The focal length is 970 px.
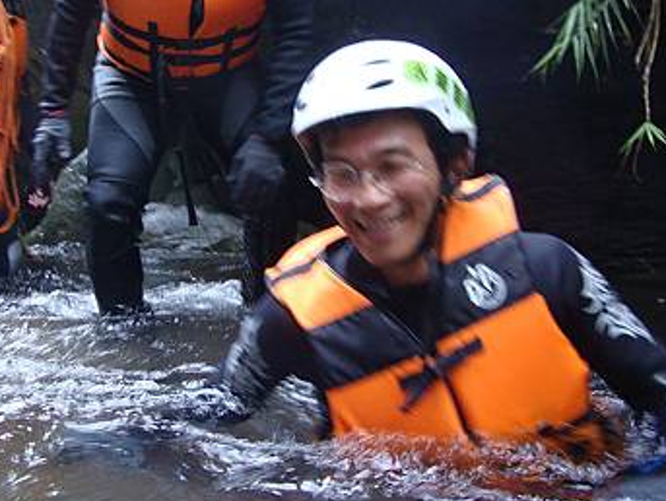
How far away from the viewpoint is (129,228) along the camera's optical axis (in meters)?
3.74

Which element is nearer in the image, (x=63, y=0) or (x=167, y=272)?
(x=63, y=0)

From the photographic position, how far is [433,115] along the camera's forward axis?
2068mm

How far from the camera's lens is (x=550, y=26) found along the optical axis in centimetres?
434

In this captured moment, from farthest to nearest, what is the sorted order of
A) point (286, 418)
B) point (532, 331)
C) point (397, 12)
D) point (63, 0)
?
point (397, 12)
point (63, 0)
point (286, 418)
point (532, 331)

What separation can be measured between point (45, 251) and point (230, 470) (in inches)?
160

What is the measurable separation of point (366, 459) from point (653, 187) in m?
2.81

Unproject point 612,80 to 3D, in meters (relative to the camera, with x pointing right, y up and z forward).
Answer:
(1.26, 0.77, 4.46)

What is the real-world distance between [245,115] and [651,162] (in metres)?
1.93

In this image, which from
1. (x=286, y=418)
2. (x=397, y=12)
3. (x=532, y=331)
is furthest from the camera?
(x=397, y=12)

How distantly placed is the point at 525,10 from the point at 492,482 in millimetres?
2932

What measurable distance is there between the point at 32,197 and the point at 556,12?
2621mm

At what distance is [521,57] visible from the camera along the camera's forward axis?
4.65 metres

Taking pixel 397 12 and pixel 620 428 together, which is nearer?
pixel 620 428

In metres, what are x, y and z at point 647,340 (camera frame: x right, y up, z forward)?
(0.64, -0.18, 2.04)

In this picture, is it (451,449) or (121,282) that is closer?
(451,449)

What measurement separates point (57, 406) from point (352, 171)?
1326 mm

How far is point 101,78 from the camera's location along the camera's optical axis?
3.88 m

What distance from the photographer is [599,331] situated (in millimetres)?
2065

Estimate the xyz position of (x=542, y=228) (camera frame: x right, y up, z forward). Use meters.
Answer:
(1.03, 0.11, 4.87)

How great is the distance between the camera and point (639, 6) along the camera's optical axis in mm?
4167

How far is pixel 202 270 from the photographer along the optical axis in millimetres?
5216

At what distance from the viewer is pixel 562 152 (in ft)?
15.6
